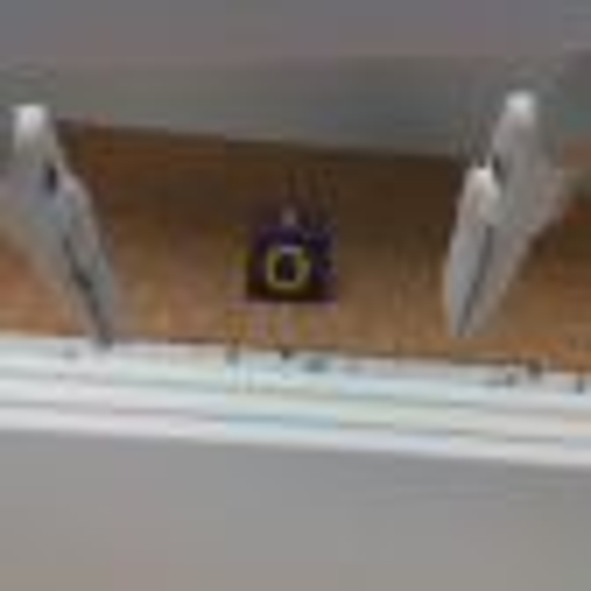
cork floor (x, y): (369, 193)
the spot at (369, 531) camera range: 27.4 centimetres
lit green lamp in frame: no
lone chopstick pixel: not in view
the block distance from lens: 32.7 centimetres
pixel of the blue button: blue button not found
